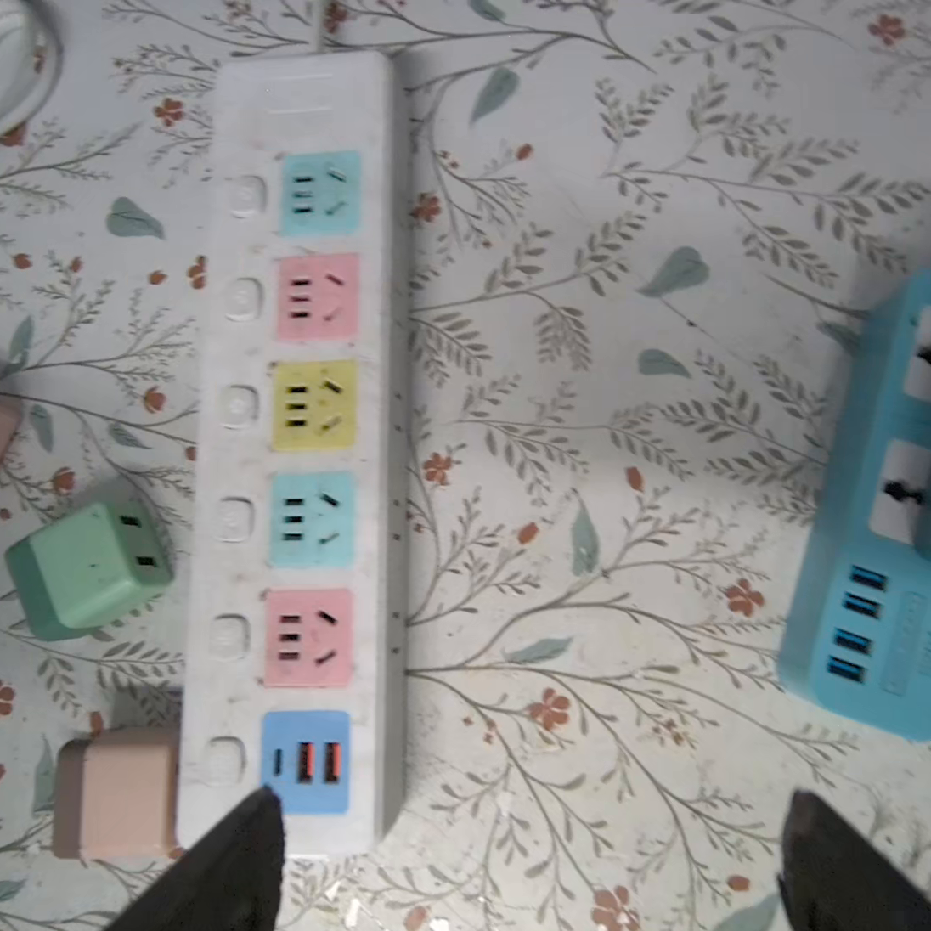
Question: Would sliding the teal power strip at (877, 628) rightward in the image start closing the horizontal gap to the white power strip at (294, 667)?
Answer: no

Question: Which side of the white power strip at (294, 667), right or left in the camera view, faces away from the teal power strip at (877, 628)?
Answer: left

